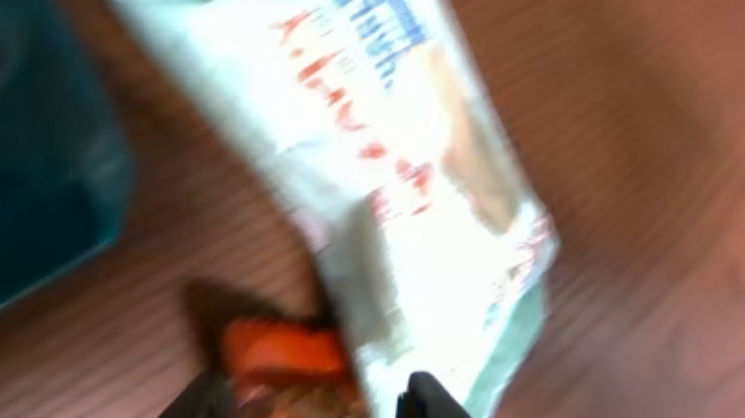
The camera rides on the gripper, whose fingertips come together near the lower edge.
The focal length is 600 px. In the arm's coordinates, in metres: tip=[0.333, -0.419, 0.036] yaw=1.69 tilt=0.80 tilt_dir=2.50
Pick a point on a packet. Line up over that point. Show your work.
Packet: pixel (302, 34)
Where the gripper would land: (236, 379)
Gap right in the image ≈ -0.001 m
Gap up in the image ≈ 0.061 m
Image right, in the arm's axes = (cos(yaw), sin(yaw)) = (cos(1.69), sin(1.69)) = (-0.119, 0.993)
Image up, in the arm's axes = (-sin(yaw), cos(yaw)) = (-0.993, -0.119)
Move = gap right * image right + gap up * image up = -0.001 * (-0.119, 0.993) + 0.061 * (-0.993, -0.119) = (-0.060, -0.008) m
Goal = tip + move = (0.333, -0.419) + (-0.060, -0.008) = (0.273, -0.427) m
Distance to move = sqrt((-0.060)^2 + (-0.008)^2) = 0.061 m
Lined up already (within 0.02 m)? 0.061 >= 0.02, so no
